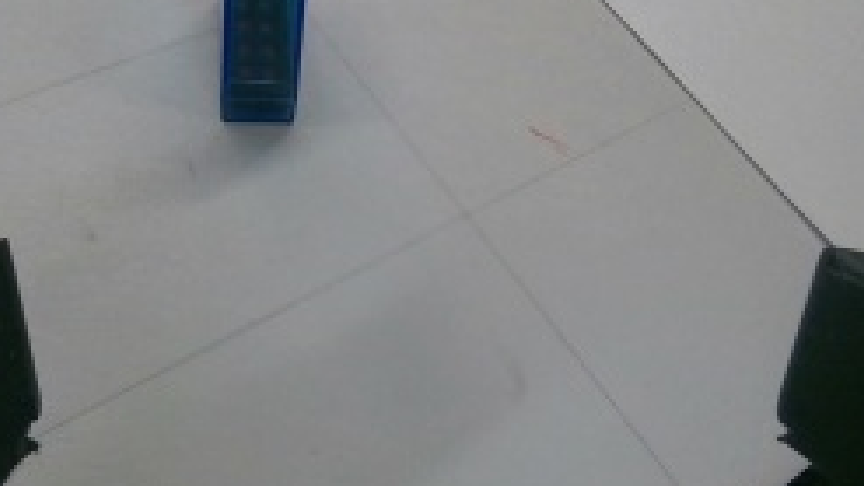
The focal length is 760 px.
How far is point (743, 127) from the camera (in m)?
0.247
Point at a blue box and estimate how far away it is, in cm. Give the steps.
Pixel: (264, 22)
Opposite edges: (225, 19), (302, 22)
Span in the image = √((302 - 225)² + (22 - 19)²) = 77 px
Physical span ≈ 1.9 cm
Depth = focal length · physical span / span in the image = 760 · 1.9 / 77 = 18.8 cm
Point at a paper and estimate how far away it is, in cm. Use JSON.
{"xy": [823, 85], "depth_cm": 26.2}
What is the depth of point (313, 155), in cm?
21.6
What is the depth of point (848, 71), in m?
0.267
